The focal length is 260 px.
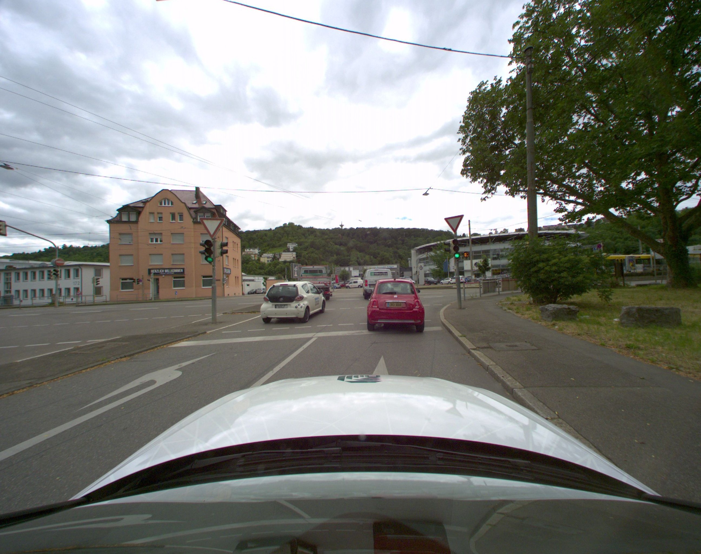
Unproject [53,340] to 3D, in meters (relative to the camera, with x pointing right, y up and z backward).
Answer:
(-8.71, -1.85, -7.58)

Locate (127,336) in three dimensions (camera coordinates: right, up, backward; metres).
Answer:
(-6.37, -1.67, -7.33)

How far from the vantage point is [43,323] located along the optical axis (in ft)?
37.1

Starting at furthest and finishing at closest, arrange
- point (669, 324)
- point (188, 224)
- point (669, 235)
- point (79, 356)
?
1. point (188, 224)
2. point (669, 235)
3. point (669, 324)
4. point (79, 356)

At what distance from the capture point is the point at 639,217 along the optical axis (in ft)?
45.5

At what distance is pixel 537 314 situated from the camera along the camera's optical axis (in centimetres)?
783

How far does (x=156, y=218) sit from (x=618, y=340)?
166 ft

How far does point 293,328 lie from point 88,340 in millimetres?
5582

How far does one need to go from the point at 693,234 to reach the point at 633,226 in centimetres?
220

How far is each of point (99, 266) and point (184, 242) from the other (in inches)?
887

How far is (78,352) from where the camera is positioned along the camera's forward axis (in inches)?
226

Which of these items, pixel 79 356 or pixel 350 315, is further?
pixel 350 315

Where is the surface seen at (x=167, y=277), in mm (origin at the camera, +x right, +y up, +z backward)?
(-28548, -359, -39797)

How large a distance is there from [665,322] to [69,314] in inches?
964

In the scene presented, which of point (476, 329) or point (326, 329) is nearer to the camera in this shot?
point (476, 329)

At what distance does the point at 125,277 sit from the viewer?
39.0 m

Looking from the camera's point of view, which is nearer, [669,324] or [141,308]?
[669,324]

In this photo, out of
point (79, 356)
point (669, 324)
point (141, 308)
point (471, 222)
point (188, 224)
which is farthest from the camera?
point (471, 222)

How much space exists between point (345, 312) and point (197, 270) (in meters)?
38.2

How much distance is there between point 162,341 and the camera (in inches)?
259

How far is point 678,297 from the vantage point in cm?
1093

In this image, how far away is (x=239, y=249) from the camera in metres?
54.4

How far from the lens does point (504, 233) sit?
7231 centimetres
